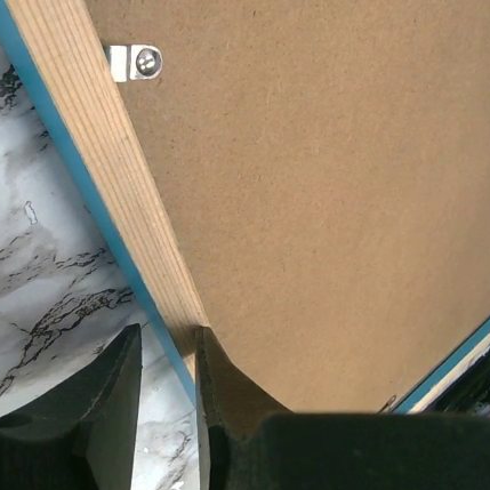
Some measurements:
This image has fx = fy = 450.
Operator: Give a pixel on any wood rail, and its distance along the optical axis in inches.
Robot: <103, 149>, 4.2 in
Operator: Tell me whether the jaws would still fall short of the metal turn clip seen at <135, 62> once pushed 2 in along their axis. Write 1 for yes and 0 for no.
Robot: 0
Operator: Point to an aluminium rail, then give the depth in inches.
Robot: No aluminium rail visible
